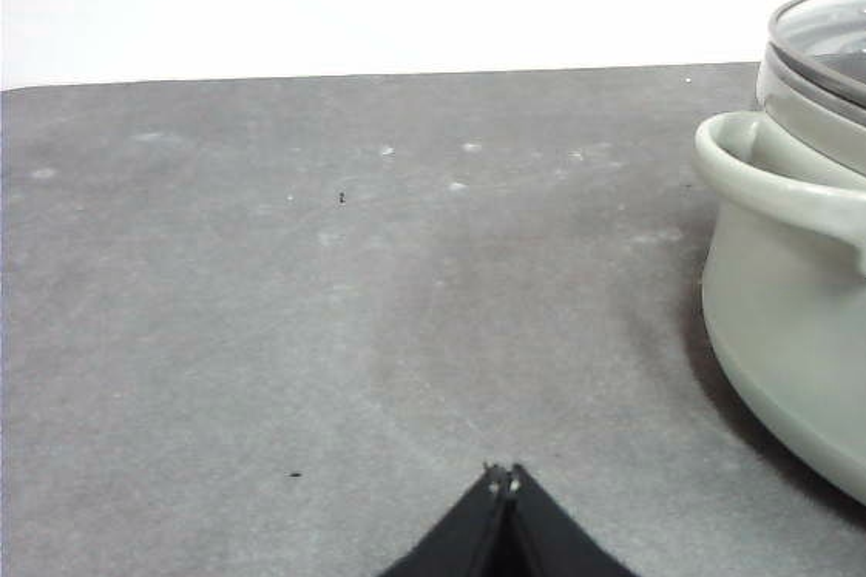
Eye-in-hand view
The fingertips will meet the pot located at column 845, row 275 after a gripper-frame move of ten centimetres right, two centimetres up and eight centimetres forward.
